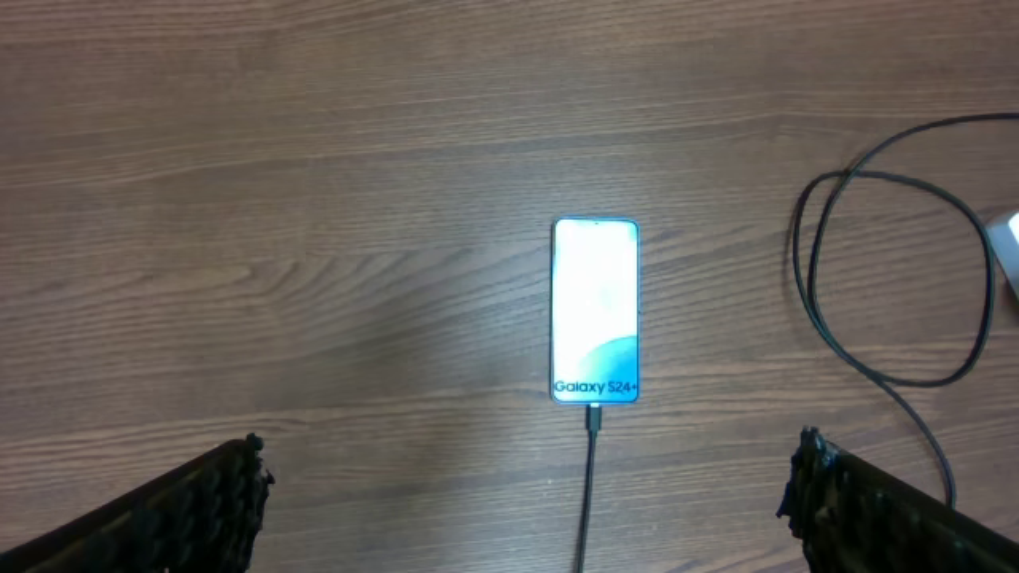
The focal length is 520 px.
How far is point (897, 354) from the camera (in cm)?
46.9
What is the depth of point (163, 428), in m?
0.42
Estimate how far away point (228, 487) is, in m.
0.08
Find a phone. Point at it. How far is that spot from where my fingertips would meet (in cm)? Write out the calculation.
Where the fingertips would meet: at (505, 470), depth ≈ 9.5 cm
Phone: at (596, 244), depth ≈ 44.9 cm
Forward = object depth − fingertip depth = 44.9 − 9.5 = 35.4 cm
Right of the fingertips ≈ 7.5 cm
Down from the fingertips ≈ -7.1 cm
Straight-line distance = √(forward² + right² + down²) = √(35.4² + 7.5² + (-7.1)²) = 36.9 cm
